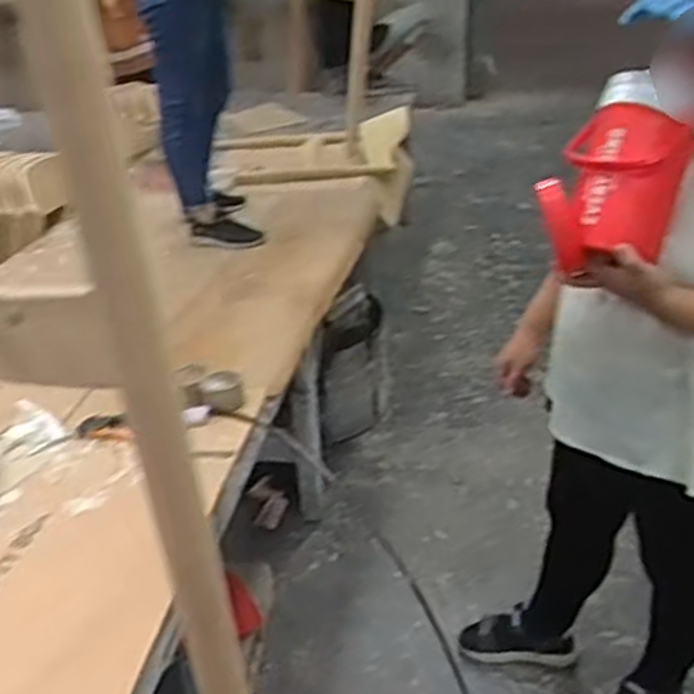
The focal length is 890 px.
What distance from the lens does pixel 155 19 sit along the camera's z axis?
86.44 inches

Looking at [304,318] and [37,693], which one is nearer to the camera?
[37,693]

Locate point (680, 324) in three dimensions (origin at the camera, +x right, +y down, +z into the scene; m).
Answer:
(0.461, -0.032, 1.241)

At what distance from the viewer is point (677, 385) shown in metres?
1.222

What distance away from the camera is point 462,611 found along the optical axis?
2.026m

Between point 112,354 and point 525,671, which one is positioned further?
point 525,671

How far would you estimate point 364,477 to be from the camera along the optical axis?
258.6 centimetres

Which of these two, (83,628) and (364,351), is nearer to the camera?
(83,628)

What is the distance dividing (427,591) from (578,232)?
1148 mm

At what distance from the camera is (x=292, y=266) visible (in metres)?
2.137

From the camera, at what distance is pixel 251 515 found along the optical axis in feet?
7.889

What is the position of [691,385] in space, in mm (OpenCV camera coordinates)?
(464, 52, 1210)

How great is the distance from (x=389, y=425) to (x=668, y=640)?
1134 mm

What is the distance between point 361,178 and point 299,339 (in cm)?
84.9

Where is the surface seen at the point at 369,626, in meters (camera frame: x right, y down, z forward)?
(0.052, 0.643, 2.062)

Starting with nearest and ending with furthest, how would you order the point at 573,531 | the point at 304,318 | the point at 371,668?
the point at 573,531 < the point at 371,668 < the point at 304,318

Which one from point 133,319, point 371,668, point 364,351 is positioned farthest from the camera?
point 364,351

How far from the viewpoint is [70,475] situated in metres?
1.536

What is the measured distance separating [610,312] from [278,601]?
1.153 m

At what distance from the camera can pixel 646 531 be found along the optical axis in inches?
61.70

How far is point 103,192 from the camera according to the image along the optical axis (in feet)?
1.561

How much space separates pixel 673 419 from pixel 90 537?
0.885 metres

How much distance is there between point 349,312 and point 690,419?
1.511 meters
